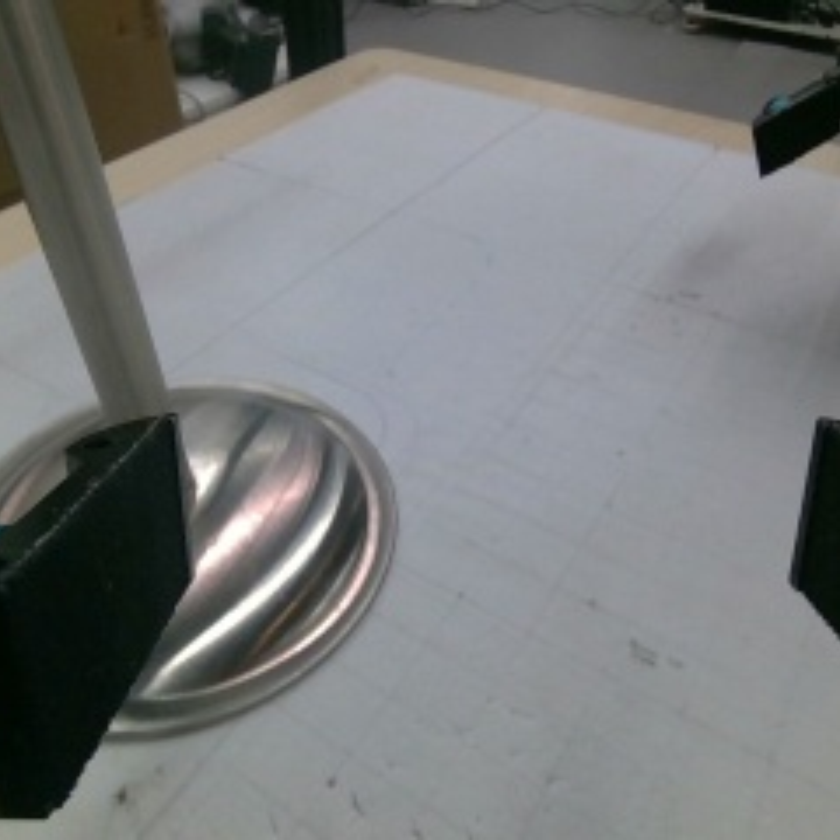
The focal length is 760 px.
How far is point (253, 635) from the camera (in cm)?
22.1
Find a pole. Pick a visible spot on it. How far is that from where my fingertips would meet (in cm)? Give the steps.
Where the fingertips would meet: at (481, 470), depth ≈ 11.4 cm
Pole: at (68, 211), depth ≈ 17.2 cm
Ahead = object depth − fingertip depth = 17.2 − 11.4 = 5.8 cm
Right of the fingertips ≈ -8.9 cm
Down from the fingertips ≈ -5.5 cm
Straight-line distance = √(ahead² + right² + down²) = √(5.8² + (-8.9)² + (-5.5)²) = 12.0 cm
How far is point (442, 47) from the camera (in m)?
2.652
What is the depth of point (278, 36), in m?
2.149
